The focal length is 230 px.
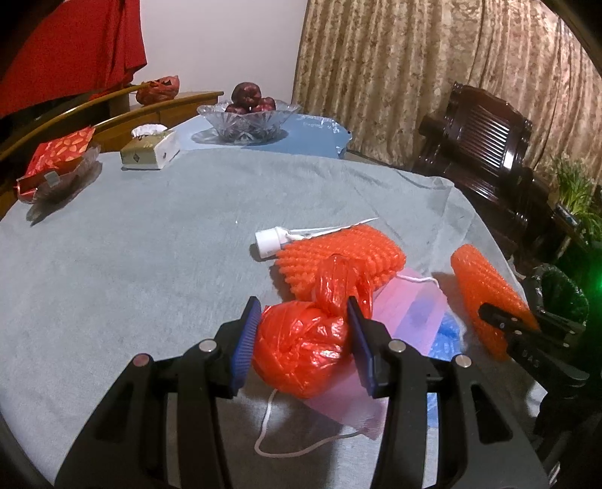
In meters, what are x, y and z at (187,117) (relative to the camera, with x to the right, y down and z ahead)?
(-0.635, -0.713, 1.013)

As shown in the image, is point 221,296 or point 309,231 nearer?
point 221,296

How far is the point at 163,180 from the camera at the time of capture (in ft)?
1.134

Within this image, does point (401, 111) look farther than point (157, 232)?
Yes

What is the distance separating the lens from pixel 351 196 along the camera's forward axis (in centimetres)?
34.7

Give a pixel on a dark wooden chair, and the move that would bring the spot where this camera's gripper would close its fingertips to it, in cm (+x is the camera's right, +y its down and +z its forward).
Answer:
(485, 151), offset (133.9, -73.7, 105.4)

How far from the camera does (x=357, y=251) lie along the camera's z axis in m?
0.198

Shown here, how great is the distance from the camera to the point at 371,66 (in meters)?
1.544

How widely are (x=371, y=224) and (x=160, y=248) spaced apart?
0.266 metres

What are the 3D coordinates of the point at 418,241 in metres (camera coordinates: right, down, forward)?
(0.155, -0.007, 0.283)

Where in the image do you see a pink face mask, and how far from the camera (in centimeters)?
(406,320), 15.4 centimeters

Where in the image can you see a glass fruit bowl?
(248,120)

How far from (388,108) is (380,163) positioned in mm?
537

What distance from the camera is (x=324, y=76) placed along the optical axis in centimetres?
183.9

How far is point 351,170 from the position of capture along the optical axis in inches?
15.22

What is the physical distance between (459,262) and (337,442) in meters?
0.205

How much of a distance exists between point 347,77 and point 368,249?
223.7 cm

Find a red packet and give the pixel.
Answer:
[57,166]

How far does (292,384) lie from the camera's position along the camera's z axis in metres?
0.089

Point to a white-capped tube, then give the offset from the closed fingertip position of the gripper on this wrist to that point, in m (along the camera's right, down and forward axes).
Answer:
(269,243), offset (-0.032, -0.038, 0.093)

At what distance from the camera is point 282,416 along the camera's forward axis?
127 mm

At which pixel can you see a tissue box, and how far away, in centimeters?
(151, 149), 34.9 centimeters

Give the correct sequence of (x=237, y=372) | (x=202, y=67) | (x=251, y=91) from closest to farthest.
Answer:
(x=237, y=372)
(x=251, y=91)
(x=202, y=67)
